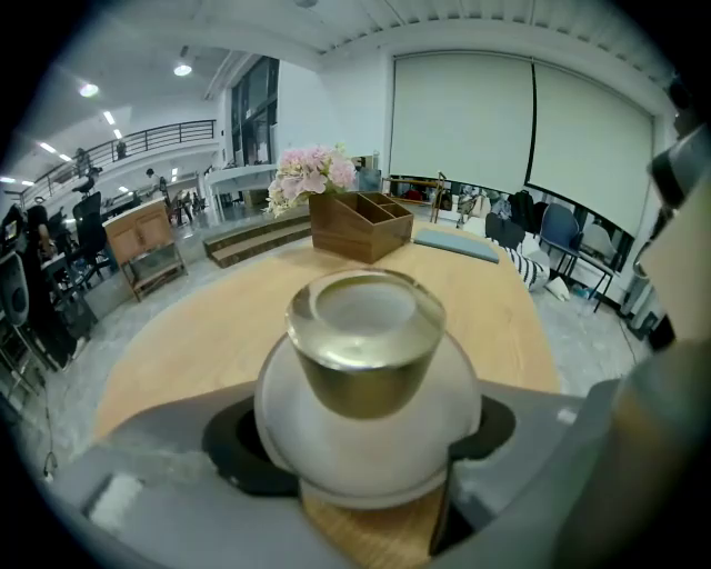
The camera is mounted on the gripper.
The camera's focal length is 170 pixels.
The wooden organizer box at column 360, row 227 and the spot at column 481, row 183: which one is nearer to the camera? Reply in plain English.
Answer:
Of the wooden organizer box at column 360, row 227 and the spot at column 481, row 183, the one in front from the camera's view is the wooden organizer box at column 360, row 227.
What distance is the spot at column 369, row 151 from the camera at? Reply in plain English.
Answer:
From the viewpoint of this photo, the spot at column 369, row 151 is 178.2 cm away.
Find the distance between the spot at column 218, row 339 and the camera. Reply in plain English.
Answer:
From where the picture was taken, the spot at column 218, row 339 is about 14.2 cm away.
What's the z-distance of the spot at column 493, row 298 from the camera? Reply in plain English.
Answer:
The distance between the lens and the spot at column 493, row 298 is 21.2 cm.
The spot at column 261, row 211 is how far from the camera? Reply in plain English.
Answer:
The estimated depth of the spot at column 261, row 211 from the camera is 208.8 cm.
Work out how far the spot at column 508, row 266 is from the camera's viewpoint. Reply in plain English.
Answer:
From where the picture was taken, the spot at column 508, row 266 is about 31.8 cm away.
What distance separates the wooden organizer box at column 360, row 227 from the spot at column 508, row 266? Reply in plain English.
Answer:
A string stretched from the wooden organizer box at column 360, row 227 to the spot at column 508, row 266 would measure 35.7 cm.
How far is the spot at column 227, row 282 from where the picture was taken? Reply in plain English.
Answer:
Looking through the camera, the spot at column 227, row 282 is about 23.2 cm away.
